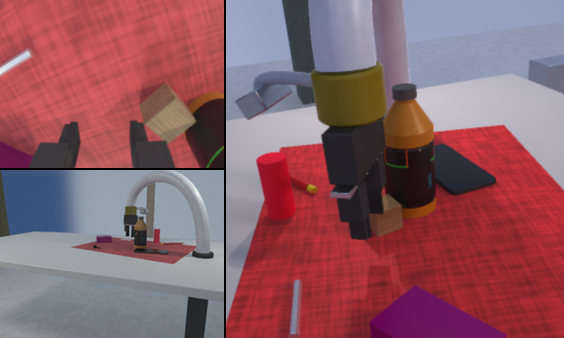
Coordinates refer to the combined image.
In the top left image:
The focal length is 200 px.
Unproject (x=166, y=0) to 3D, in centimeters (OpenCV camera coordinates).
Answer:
(4.7, -7.4, 15.8)

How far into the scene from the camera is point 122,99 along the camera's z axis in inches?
7.68

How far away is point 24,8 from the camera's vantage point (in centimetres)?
15.9

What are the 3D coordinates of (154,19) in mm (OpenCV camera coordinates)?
(37, -57, 165)

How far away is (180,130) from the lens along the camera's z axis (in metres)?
0.168

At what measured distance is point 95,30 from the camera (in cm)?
16.9

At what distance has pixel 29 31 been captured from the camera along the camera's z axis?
168 mm

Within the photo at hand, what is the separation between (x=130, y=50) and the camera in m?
0.176

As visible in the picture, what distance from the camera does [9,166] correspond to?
19.3cm

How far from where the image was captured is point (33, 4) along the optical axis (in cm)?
15.8

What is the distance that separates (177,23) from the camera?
0.545ft
